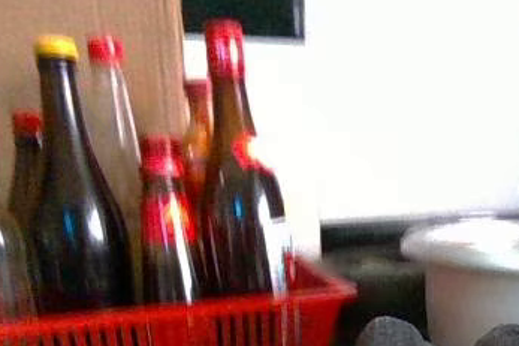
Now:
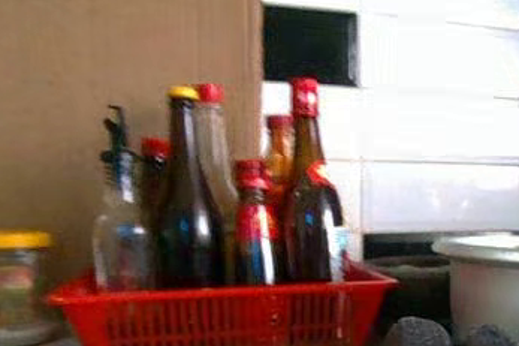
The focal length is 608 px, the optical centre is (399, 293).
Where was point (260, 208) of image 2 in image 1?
[172, 202]
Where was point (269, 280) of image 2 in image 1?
[189, 296]
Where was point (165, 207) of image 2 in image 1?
[42, 203]
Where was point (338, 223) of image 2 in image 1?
[278, 217]
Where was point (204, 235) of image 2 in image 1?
[98, 240]
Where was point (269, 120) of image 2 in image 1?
[190, 84]
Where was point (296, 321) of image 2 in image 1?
out of view
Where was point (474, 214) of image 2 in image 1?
[452, 194]
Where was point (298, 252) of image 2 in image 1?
[226, 257]
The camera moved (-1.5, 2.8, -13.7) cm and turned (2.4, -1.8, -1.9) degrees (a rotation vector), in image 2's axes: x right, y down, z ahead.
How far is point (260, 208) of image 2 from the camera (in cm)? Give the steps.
In image 1: (172, 202)
Lens distortion: small
Without the rotation = (172, 202) rotated by (-2.4, 1.8, 1.9) degrees = (197, 222)
Disparity in x = 197 - 260 = -63 px
Pixels from centre = 197 - 399 = -202 px
Depth = (focal length × move right - pixels from centre × move ahead) / disparity = (608 × (-1.5) - (-202) × (-13.7)) / (-63) = (-912 - 2767.4) / (-63) = -3679.4 / (-63) = 58.4 cm
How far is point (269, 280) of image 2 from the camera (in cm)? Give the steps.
In image 1: (189, 296)
Lens distortion: small
Without the rotation = (189, 296) rotated by (-2.4, 1.8, 1.9) degrees = (210, 315)
Disparity in x = 210 - 269 = -59 px
Pixels from centre = 210 - 399 = -189 px
Depth = (focal length × move right - pixels from centre × move ahead) / disparity = (608 × (-1.5) - (-189) × (-13.7)) / (-59) = (-912 - 2589.3) / (-59) = -3501.3 / (-59) = 59.3 cm
